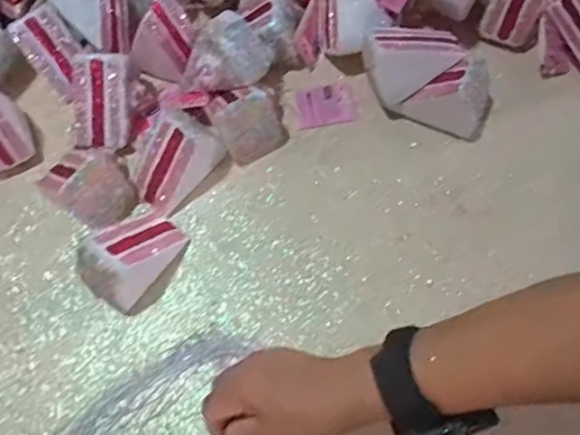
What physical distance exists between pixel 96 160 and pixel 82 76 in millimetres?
104

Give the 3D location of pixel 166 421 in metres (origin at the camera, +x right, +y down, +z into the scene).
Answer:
(-0.105, 0.173, 0.517)

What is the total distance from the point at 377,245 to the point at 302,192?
90 mm

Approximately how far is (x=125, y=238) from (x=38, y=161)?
0.516 ft

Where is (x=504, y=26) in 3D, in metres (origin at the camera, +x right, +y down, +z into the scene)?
(0.240, -0.213, 0.647)

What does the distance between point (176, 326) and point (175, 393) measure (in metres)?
0.06

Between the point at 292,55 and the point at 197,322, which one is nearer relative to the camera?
the point at 197,322

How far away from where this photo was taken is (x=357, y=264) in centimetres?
56.2

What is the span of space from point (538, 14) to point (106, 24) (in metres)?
0.46

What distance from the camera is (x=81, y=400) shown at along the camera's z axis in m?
0.52

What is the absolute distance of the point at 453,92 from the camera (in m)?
0.56

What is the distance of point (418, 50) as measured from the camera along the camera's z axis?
58.5 cm

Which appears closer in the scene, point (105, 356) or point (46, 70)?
point (105, 356)

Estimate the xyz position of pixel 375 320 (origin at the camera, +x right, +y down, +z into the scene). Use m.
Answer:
(0.078, 0.092, 0.539)

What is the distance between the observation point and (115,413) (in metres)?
0.52

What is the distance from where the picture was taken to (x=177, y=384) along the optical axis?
528mm

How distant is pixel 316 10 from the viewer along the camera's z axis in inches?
24.88

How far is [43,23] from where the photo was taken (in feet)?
2.02

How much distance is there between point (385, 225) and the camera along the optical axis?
0.58 m

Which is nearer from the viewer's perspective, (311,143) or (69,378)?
(69,378)

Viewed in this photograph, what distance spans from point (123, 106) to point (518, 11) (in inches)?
16.75
